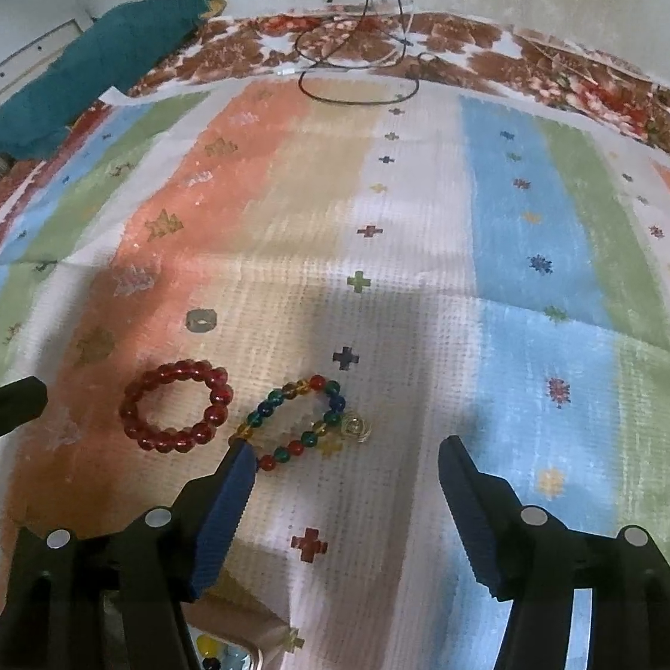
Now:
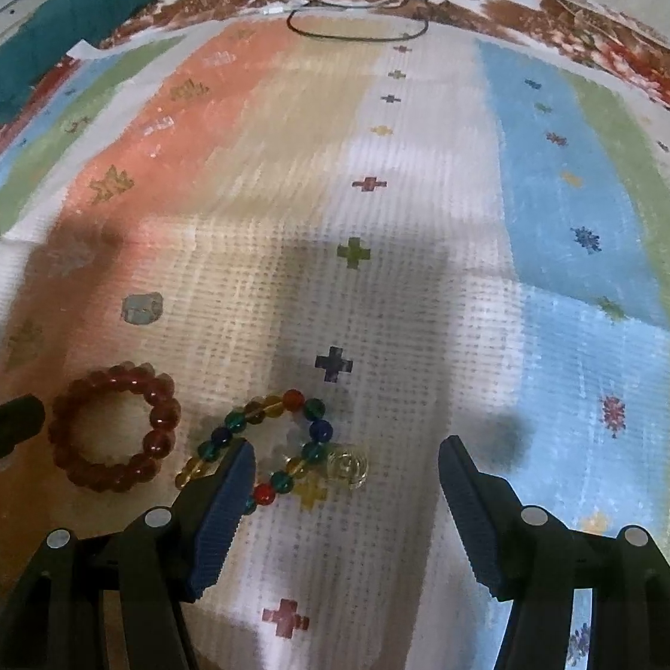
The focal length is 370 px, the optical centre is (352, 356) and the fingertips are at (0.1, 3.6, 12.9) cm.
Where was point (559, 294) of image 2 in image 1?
[510, 305]
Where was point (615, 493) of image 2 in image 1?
[565, 452]
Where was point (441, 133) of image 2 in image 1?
[425, 187]
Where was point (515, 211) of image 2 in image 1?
[481, 247]
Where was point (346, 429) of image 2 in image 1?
[355, 402]
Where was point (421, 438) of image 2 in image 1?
[409, 408]
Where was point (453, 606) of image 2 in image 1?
[439, 530]
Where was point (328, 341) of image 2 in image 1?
[342, 343]
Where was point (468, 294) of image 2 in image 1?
[440, 307]
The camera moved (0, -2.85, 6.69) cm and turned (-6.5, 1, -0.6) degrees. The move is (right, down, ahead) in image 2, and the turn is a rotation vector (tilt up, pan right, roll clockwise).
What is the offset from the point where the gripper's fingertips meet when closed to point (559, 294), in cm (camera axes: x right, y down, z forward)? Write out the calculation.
Match in image 1: (510, 305)
Lens distortion: too large to triangulate
Estimated depth ≈ 16.6 cm
Right of the camera ≈ 10.6 cm
Down from the camera ≈ -3.2 cm
From the fingertips = (right, down, depth) − fingertips = (10.6, -3.2, 16.6) − (0.1, 3.6, 12.9) = (10.5, -6.8, 3.7) cm
Between the fingers? no
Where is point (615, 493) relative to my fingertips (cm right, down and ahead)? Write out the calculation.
Match in image 1: (565, 452)
Lens distortion: too large to triangulate
Estimated depth ≈ 13.7 cm
Right of the camera ≈ 12.8 cm
Down from the camera ≈ 6.7 cm
From the fingertips = (right, down, depth) − fingertips = (12.8, 6.7, 13.7) − (0.1, 3.6, 12.9) = (12.7, 3.1, 0.8) cm
Between the fingers? no
